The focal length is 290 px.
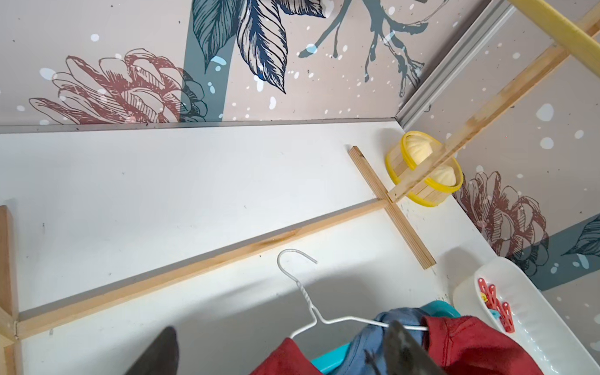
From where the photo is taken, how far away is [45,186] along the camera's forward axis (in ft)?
1.176

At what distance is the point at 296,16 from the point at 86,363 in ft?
1.803

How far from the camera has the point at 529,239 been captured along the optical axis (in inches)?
28.27

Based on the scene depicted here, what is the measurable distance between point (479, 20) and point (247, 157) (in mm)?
621

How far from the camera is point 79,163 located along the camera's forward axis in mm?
395

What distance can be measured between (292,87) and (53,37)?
0.419 metres

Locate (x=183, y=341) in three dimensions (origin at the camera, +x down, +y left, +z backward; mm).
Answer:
(168, 137, -339)

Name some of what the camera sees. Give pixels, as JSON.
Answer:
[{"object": "white wire hanger", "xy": [312, 308]}]

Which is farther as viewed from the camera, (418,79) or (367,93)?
(418,79)

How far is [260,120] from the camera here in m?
0.654

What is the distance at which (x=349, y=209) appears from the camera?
57.9 centimetres

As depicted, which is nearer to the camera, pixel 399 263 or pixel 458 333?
pixel 458 333

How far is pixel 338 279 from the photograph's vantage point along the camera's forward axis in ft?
1.573

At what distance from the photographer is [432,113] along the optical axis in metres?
0.855

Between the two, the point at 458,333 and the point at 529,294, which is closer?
the point at 458,333

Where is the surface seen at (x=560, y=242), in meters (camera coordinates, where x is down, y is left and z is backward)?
(0.108, -0.550, -0.675)

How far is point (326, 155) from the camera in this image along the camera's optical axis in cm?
64.1

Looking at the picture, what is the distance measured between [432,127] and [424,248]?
1.359 feet
